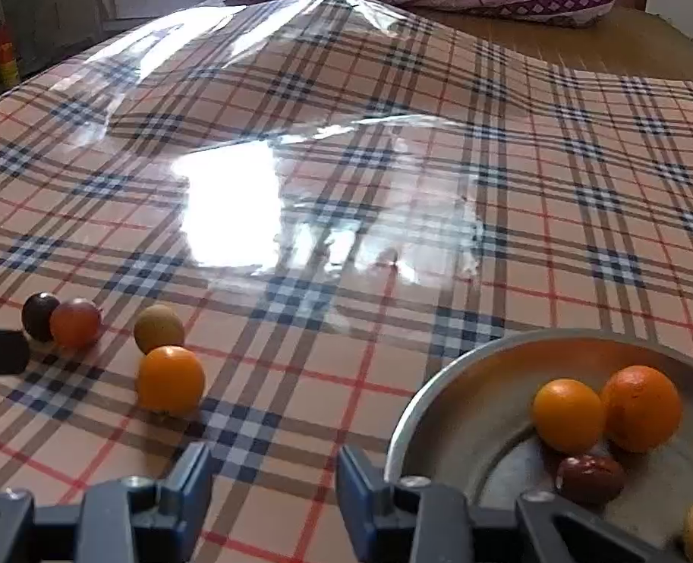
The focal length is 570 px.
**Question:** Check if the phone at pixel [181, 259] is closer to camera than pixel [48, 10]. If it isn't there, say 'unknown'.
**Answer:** unknown

